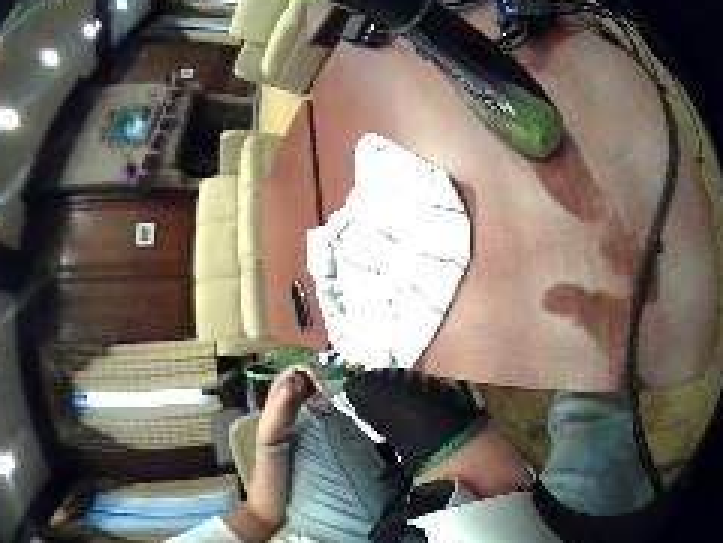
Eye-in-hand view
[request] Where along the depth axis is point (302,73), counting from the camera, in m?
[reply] 1.44
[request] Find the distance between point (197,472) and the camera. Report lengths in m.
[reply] 2.20
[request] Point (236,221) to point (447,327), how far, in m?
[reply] 2.15
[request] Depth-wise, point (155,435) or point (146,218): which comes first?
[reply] point (155,435)
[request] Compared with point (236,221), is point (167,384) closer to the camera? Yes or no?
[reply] No.
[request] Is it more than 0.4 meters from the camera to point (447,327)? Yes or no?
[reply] No.
